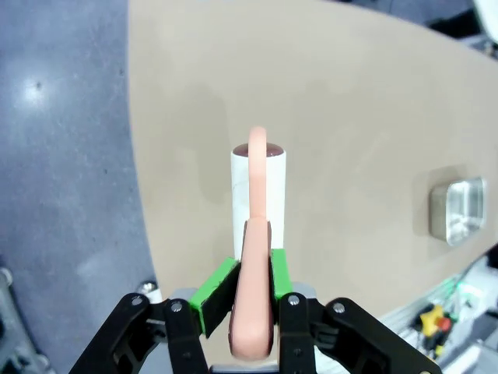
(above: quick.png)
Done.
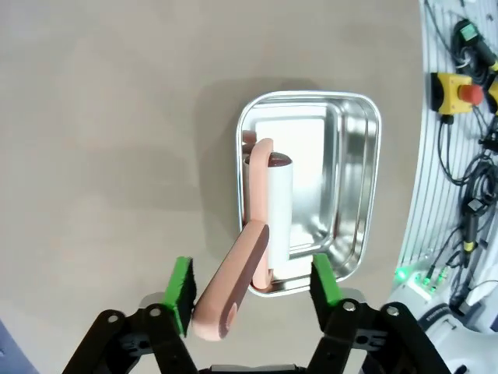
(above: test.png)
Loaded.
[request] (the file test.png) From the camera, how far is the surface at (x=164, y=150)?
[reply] Relative to the camera, the surface at (x=164, y=150) sits at a depth of 9.6 inches.
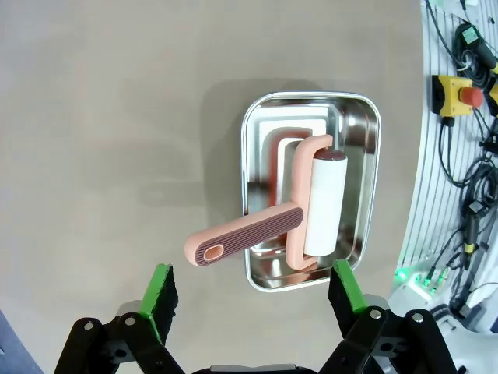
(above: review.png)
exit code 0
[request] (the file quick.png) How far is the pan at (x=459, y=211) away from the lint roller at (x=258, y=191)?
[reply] The distance of the pan at (x=459, y=211) from the lint roller at (x=258, y=191) is about 23.7 inches.
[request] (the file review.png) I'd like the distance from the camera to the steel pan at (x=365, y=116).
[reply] The steel pan at (x=365, y=116) appears at a camera distance of 9.2 inches.
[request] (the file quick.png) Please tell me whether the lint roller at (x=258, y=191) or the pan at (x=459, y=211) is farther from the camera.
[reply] Given the lint roller at (x=258, y=191) and the pan at (x=459, y=211), the farther one from the lens is the pan.
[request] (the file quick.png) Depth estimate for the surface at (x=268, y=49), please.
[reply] Measured from the camera, the surface at (x=268, y=49) is 15.0 inches away.
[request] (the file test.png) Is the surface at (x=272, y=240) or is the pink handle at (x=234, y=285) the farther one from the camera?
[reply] Comparing how far the surface at (x=272, y=240) and the pink handle at (x=234, y=285) are from the camera, the farther is the surface at (x=272, y=240).
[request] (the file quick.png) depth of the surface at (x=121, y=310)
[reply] As far as I can tell, the surface at (x=121, y=310) is 3.8 inches from the camera.
